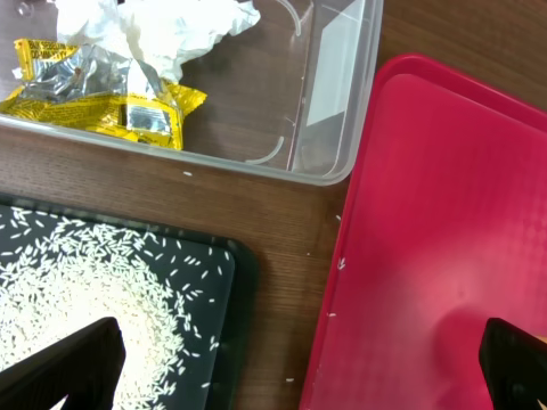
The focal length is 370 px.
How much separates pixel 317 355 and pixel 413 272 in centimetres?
11.7

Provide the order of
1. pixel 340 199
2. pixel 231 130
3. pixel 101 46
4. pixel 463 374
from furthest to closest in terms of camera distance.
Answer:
1. pixel 463 374
2. pixel 340 199
3. pixel 231 130
4. pixel 101 46

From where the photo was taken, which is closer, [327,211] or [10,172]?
[10,172]

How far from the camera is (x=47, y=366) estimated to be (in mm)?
72

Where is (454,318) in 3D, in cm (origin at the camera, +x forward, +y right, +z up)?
(34.7, 17.7, -11.1)

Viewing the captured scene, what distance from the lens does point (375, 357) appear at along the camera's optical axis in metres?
0.325

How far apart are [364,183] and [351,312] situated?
0.375ft

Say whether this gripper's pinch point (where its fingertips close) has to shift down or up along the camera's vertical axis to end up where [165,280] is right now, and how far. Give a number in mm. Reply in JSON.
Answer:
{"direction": "down", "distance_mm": 22}

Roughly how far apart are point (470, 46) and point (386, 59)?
102 mm

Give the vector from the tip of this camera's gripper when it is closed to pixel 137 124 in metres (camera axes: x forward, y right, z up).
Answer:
(0.157, -0.096, 0.087)

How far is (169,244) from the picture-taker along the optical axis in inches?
11.13

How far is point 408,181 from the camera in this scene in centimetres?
33.7

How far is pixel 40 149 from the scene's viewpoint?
266 mm

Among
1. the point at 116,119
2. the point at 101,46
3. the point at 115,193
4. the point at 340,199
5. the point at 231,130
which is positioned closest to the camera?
the point at 101,46

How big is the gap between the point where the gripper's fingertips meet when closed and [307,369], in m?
0.241

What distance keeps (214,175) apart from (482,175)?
10.49 inches

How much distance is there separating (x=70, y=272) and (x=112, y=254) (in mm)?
29

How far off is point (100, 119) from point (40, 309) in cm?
13.5

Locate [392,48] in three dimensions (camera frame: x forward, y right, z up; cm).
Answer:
(33.7, 11.2, 14.7)

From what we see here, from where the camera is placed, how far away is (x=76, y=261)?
0.877 feet

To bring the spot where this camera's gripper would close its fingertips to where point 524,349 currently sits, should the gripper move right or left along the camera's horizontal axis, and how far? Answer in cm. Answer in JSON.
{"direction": "right", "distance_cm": 4.5}

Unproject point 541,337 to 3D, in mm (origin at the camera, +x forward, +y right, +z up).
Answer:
(344, 268, -133)

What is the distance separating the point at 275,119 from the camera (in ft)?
1.010

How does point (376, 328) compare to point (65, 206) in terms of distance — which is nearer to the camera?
point (65, 206)

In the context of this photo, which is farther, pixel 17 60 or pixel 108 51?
pixel 17 60

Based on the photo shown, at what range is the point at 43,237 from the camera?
0.863 ft

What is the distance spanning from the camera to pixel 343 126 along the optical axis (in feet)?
0.745
